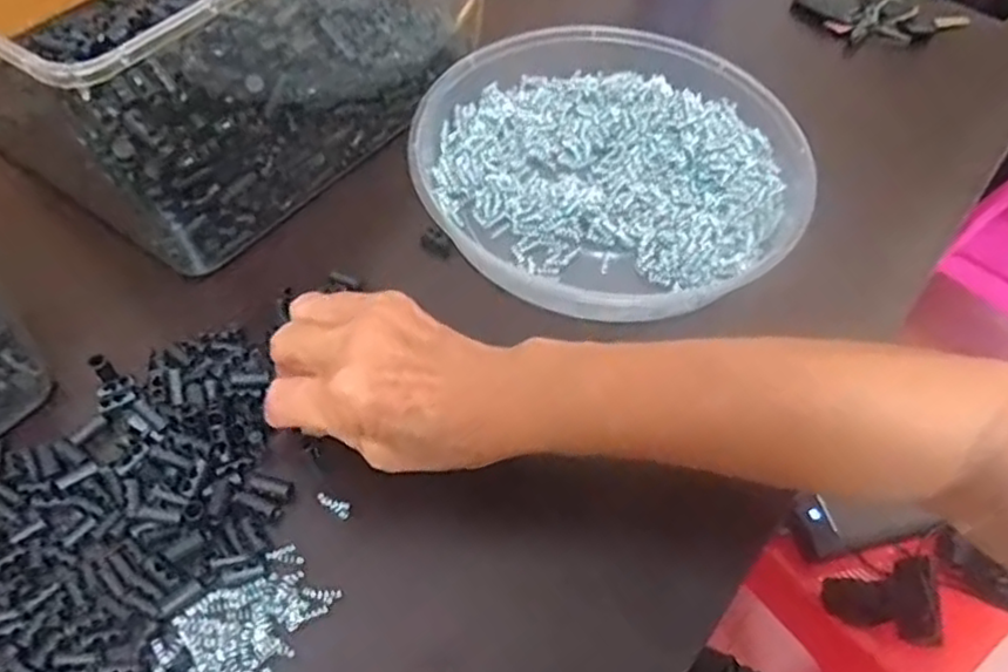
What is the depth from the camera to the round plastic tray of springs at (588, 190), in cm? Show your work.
Edge pixels: (409, 172), (816, 172)
Actual size across the view ≈ 25.1 cm
Size in the image = 816 − 409 = 407 px
Focal length ≈ 750 px
Depth = focal length × actual size ÷ size in the image = 750 × 25.1 ÷ 407 = 46.3 cm
